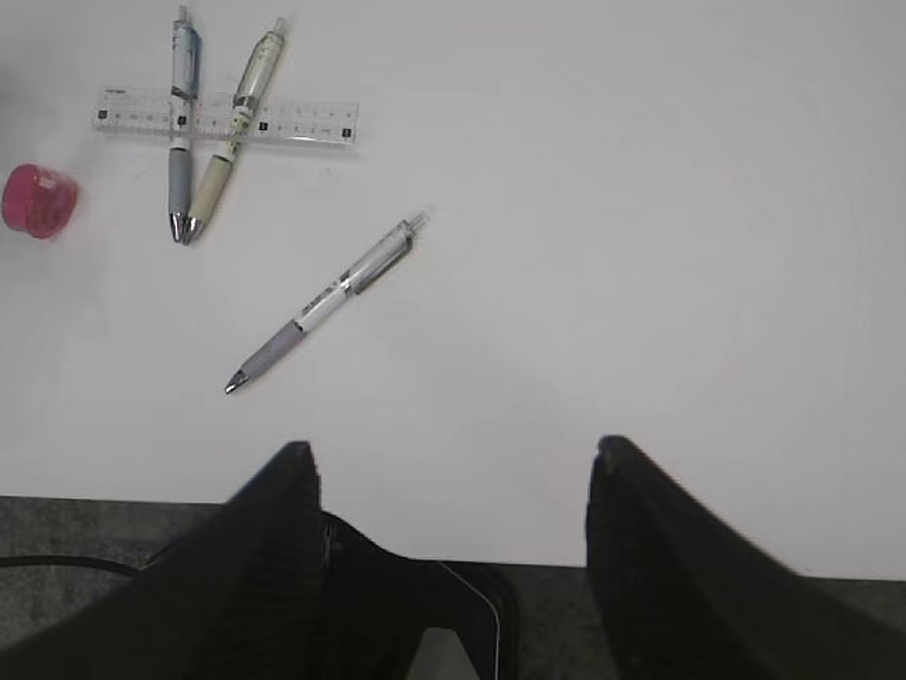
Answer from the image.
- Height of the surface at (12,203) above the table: 1.1 inches
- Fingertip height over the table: 10.3 inches
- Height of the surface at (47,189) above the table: 0.8 inches
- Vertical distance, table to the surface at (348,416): 0.0 inches
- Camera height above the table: 15.1 inches
